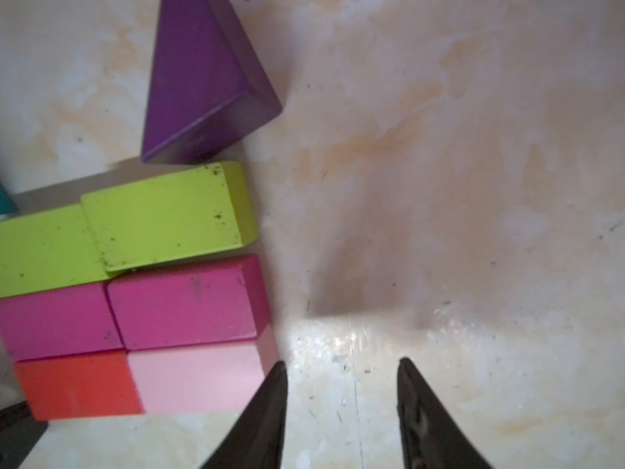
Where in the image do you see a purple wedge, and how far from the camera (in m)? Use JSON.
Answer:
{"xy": [204, 81], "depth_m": 0.075}

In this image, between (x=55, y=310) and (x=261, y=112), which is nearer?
(x=261, y=112)

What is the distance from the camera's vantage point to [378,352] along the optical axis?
0.371 ft

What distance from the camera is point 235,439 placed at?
2.66 inches

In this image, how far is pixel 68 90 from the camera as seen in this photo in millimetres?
117

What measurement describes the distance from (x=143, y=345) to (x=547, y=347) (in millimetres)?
166

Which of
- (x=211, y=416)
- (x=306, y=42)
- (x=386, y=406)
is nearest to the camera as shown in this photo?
(x=306, y=42)

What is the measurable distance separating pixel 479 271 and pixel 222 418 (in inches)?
5.40

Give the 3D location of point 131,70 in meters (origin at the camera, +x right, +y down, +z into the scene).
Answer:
(-0.070, -0.060, 0.110)

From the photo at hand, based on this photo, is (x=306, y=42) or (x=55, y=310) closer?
(x=306, y=42)

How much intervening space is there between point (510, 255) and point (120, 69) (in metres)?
0.167

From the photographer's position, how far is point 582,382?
98mm

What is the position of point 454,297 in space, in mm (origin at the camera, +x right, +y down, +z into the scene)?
(58, 24, 102)

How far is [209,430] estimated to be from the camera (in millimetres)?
140

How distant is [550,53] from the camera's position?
79 mm

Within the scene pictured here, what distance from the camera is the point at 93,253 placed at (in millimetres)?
113

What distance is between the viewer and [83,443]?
0.159m

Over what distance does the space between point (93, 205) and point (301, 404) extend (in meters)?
0.117
